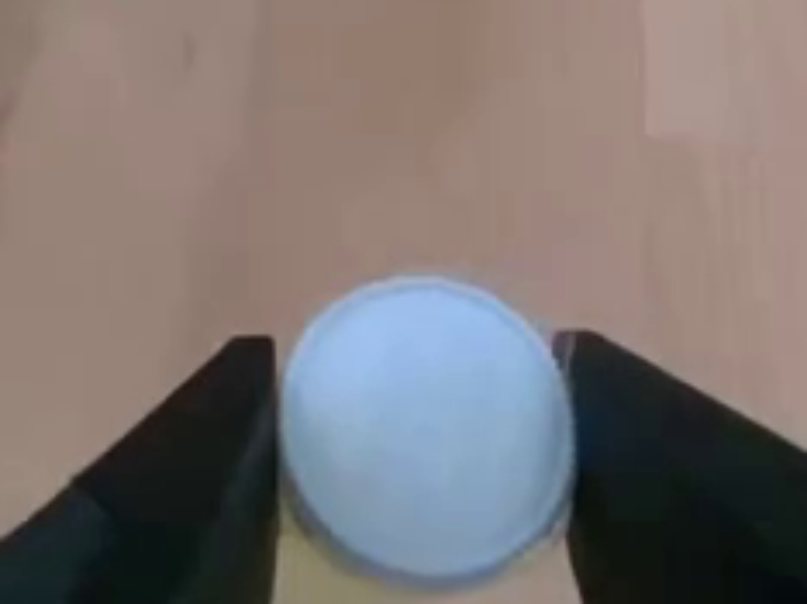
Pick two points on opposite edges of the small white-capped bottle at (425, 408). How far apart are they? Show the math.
Physical span ≈ 2.6 cm
Edges: (425, 277), (425, 588)
Span in pixels = 588 − 277 = 311 px
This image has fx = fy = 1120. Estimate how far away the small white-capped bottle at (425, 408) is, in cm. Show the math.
Depth = focal length × physical span ÷ span in pixels = 1120 × 2.6 ÷ 311 = 9.4 cm
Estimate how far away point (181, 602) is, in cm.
6.0
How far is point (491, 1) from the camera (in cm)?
27.6
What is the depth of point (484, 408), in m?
0.094
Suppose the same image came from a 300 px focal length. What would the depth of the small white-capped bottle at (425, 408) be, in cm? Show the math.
Depth = focal length × physical span ÷ span in pixels = 300 × 2.6 ÷ 311 = 2.5 cm
